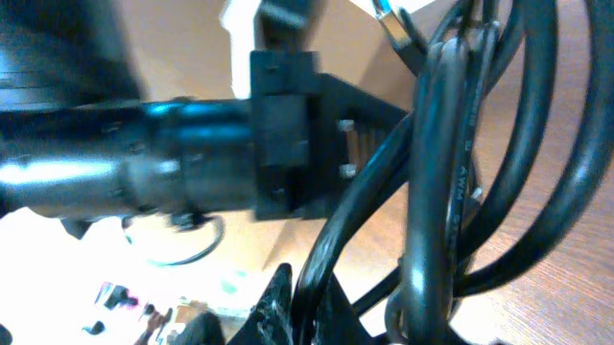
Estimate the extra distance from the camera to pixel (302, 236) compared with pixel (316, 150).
61.1 centimeters
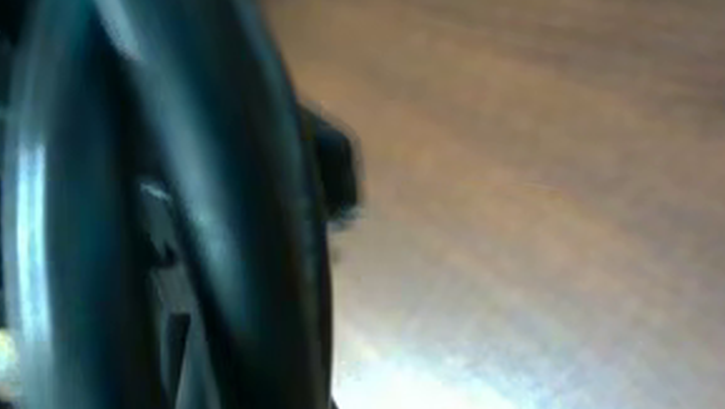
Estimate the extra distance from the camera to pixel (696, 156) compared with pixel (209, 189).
24.5 centimeters
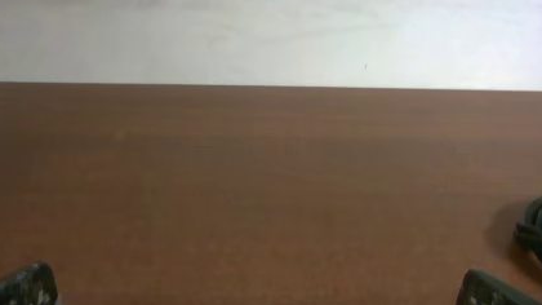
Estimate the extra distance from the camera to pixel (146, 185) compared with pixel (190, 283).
10.1 centimeters
